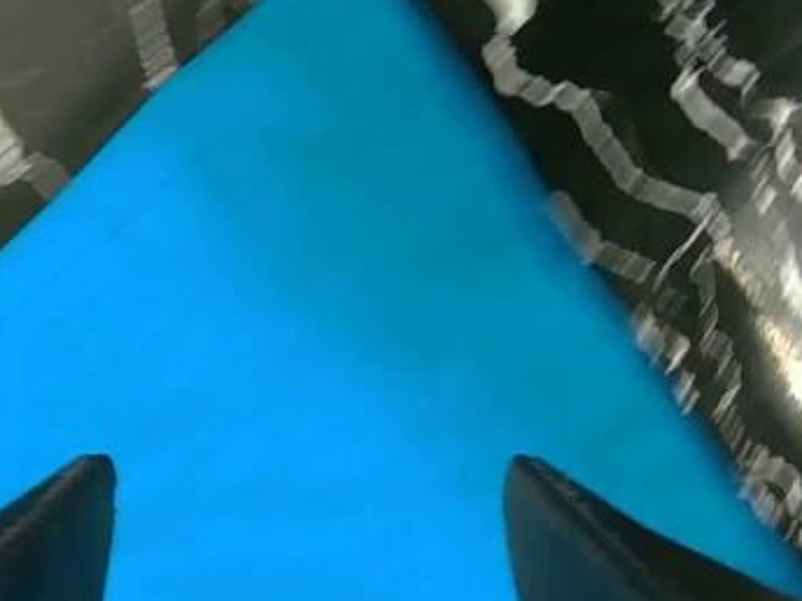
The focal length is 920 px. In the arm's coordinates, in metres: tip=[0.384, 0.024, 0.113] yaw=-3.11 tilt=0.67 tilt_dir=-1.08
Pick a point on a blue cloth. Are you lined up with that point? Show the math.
Blue cloth: at (311, 303)
Going straight down, the gripper lands at: (437, 336)
Offset right in the picture: about -0.034 m
Offset up in the picture: about 0.006 m
Picture right, in the arm's axes = (cos(yaw), sin(yaw)) = (cos(-3.11), sin(-3.11)) = (-1.000, -0.032)
Picture up, in the arm's axes = (-sin(yaw), cos(yaw)) = (0.032, -1.000)
Move = offset right * picture right + offset up * picture up = -0.034 * (-1.000, -0.032) + 0.006 * (0.032, -1.000) = (0.034, -0.005) m
Target = tip + move = (0.384, 0.024) + (0.034, -0.005) = (0.418, 0.019) m
Length of the move = sqrt(0.034^2 + (-0.005)^2) = 0.034 m
Lined up (within 0.02 m)? 0.034 >= 0.02, so no
